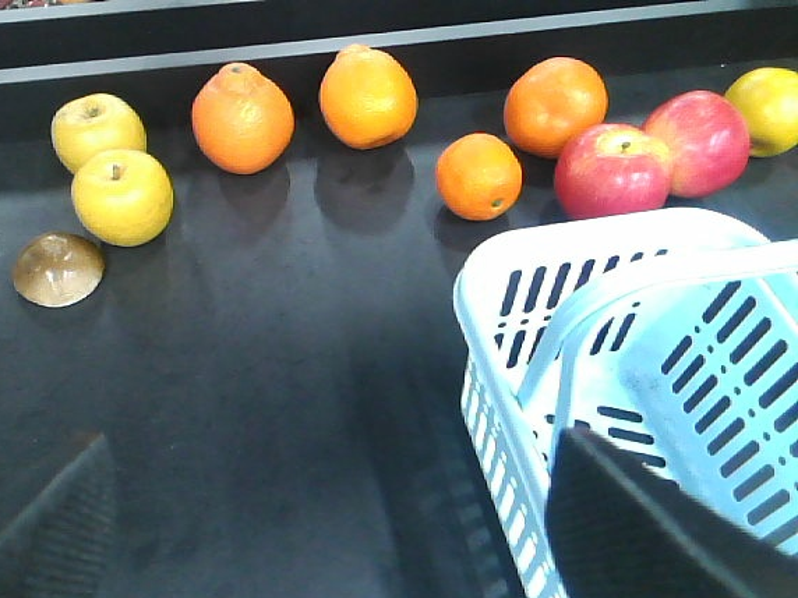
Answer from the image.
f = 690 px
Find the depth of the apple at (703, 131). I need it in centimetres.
59.3 cm
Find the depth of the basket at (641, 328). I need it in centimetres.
51.1 cm
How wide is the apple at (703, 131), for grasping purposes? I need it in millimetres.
69 mm
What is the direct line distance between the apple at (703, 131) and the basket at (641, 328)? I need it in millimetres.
203 mm
